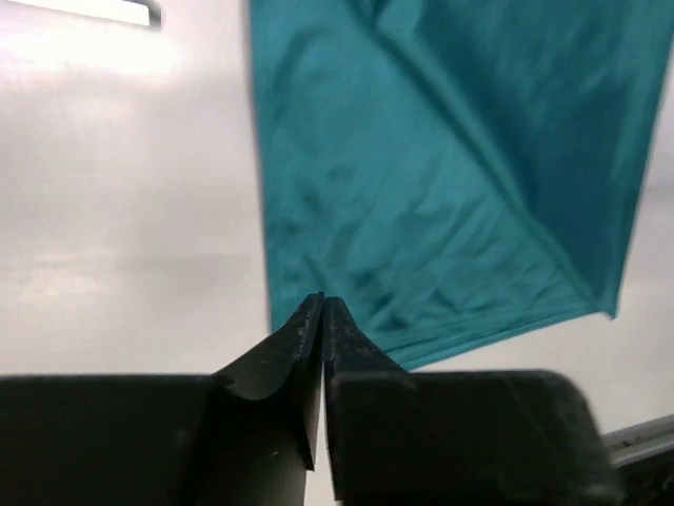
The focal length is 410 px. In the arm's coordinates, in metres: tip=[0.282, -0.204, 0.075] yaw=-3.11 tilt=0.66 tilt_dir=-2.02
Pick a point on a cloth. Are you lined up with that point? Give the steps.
Cloth: pixel (455, 144)
Going straight down, the gripper lands at: (283, 252)
Offset right in the picture ≈ 0.096 m
Offset up in the picture ≈ 0.050 m
Picture right, in the arm's axes = (cos(yaw), sin(yaw)) = (cos(-3.11), sin(-3.11)) = (-1.000, -0.032)
Picture up, in the arm's axes = (-sin(yaw), cos(yaw)) = (0.032, -1.000)
Move = offset right × picture right + offset up × picture up = 0.096 × (-1.000, -0.032) + 0.050 × (0.032, -1.000) = (-0.094, -0.053) m
New position = tip + move = (0.282, -0.204) + (-0.094, -0.053) = (0.188, -0.257) m
Length of the move = √((-0.094)² + (-0.053)²) = 0.108 m
Lined up (within 0.02 m)? 0.108 ≥ 0.02, so no
